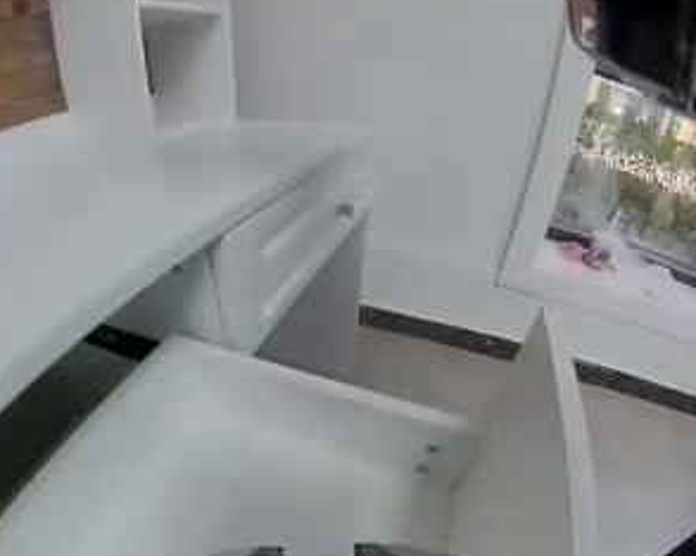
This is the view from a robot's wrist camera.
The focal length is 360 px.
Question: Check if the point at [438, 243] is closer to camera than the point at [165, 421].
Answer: Nope

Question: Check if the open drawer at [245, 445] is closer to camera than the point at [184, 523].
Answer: Nope

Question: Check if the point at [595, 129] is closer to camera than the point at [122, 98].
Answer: Nope

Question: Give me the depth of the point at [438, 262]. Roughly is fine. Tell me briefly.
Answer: About 112cm.

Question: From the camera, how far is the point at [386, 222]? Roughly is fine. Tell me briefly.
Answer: 111cm, roughly.

